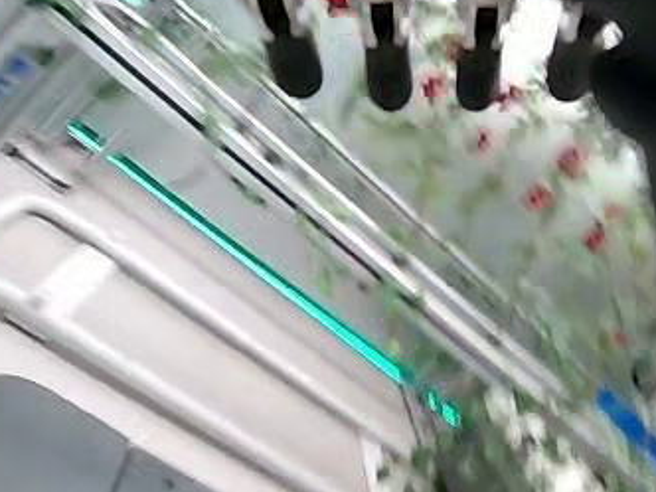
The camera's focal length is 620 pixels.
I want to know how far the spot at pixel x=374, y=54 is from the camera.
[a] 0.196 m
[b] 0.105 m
[a] 0.196 m
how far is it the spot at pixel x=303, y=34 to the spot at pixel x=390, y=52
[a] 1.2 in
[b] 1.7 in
[a] 1.2 in
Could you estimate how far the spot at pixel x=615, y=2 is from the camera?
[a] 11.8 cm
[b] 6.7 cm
[b] 6.7 cm
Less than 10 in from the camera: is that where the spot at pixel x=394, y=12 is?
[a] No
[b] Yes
[b] Yes
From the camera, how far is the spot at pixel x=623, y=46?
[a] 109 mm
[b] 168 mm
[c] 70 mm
[c] 70 mm
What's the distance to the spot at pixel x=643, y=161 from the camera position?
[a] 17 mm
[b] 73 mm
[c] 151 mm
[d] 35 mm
[b] 73 mm
